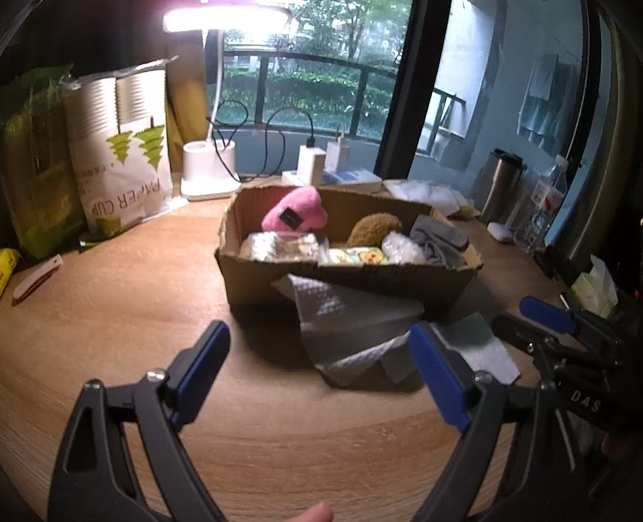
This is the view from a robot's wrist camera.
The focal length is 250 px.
[request] How much further from the camera does the surface at (271, 300) appear to be than the surface at (360, 387)? Use inches.
[reply] Around 1.3 inches, I think.
[request] Estimate depth: the surface at (105, 269). Use inches.
[reply] Roughly 8.4 inches from the viewpoint.
[request] Which is more close to camera, the surface at (132, 380) or the surface at (417, 75)?
[reply] The surface at (132, 380), it seems.
